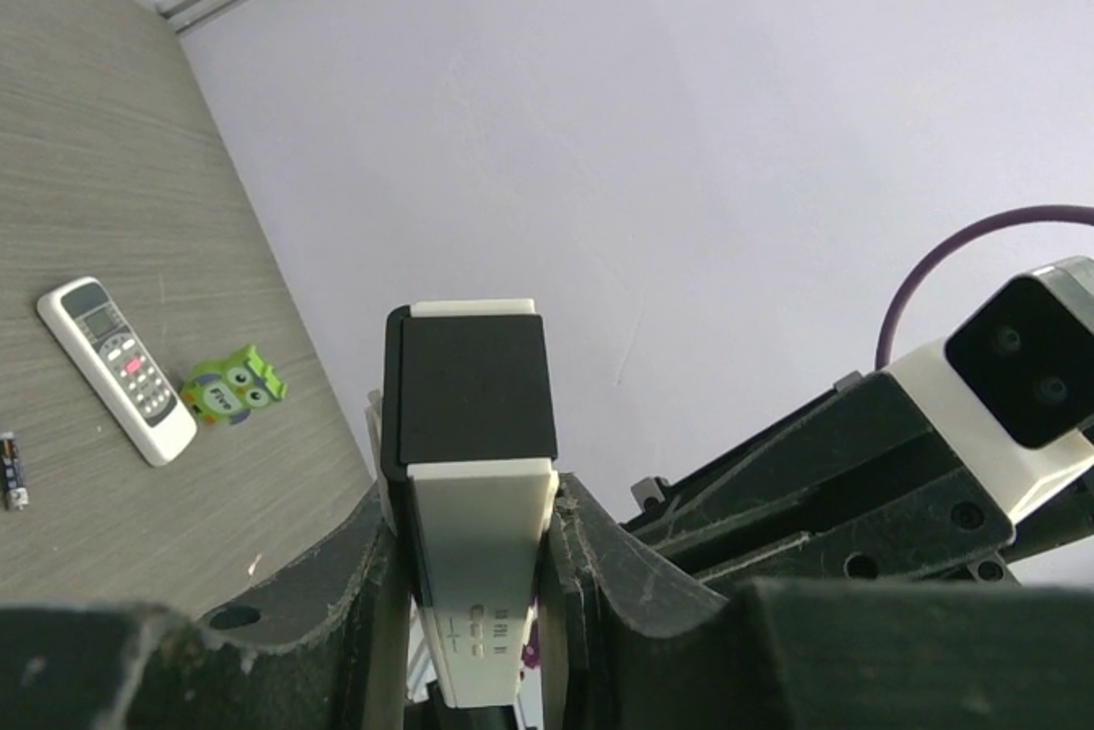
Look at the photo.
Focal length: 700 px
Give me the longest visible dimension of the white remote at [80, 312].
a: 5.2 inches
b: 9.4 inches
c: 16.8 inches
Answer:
a
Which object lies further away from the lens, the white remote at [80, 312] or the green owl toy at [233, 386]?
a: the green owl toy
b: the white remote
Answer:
a
